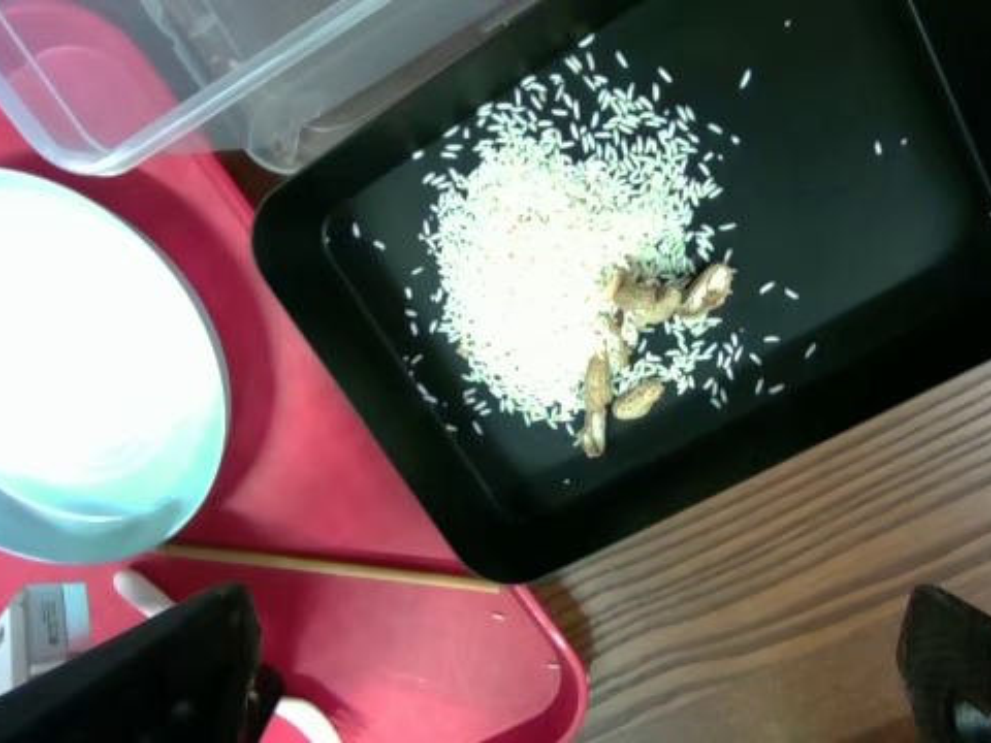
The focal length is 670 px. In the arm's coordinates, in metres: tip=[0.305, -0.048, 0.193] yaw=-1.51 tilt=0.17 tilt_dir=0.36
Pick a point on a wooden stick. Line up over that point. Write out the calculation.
Wooden stick: at (193, 554)
Where the gripper would land: (604, 332)
Gap right in the picture ≈ -0.208 m
Gap up in the picture ≈ -0.121 m
Picture right, in the arm's axes = (cos(yaw), sin(yaw)) = (cos(-1.51), sin(-1.51)) = (0.061, -0.998)
Picture up, in the arm's axes = (-sin(yaw), cos(yaw)) = (0.998, 0.061)
Move = gap right × picture right + gap up × picture up = -0.208 × (0.061, -0.998) + (-0.121) × (0.998, 0.061) = (-0.133, 0.200) m
Target = tip + move = (0.305, -0.048) + (-0.133, 0.200) = (0.172, 0.152) m
Length of the move = √((-0.133)² + 0.200²) = 0.240 m
Lined up before moving (within 0.02 m)? 0.240 ≥ 0.02, so no
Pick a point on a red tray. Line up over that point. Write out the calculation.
Red tray: at (426, 663)
Where the gripper would land: (604, 332)
Gap right in the picture ≈ -0.091 m
Gap up in the picture ≈ -0.181 m
Picture right, in the arm's axes = (cos(yaw), sin(yaw)) = (cos(-1.51), sin(-1.51)) = (0.061, -0.998)
Picture up, in the arm's axes = (-sin(yaw), cos(yaw)) = (0.998, 0.061)
Move = gap right × picture right + gap up × picture up = -0.091 × (0.061, -0.998) + (-0.181) × (0.998, 0.061) = (-0.186, 0.080) m
Target = tip + move = (0.305, -0.048) + (-0.186, 0.080) = (0.119, 0.032) m
Length of the move = √((-0.186)² + 0.080²) = 0.202 m
Lined up before moving (within 0.02 m)? 0.202 ≥ 0.02, so no
